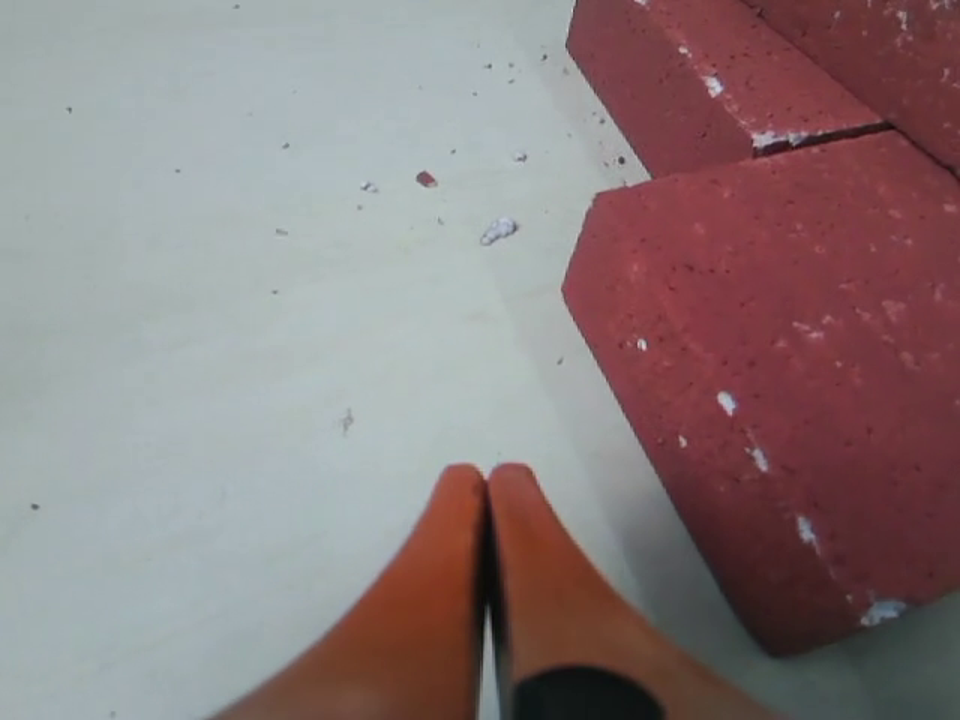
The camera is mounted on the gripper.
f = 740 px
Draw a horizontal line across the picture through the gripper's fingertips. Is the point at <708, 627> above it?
No.

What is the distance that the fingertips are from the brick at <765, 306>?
Approximately 102 millimeters.

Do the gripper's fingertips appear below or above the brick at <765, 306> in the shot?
Below.

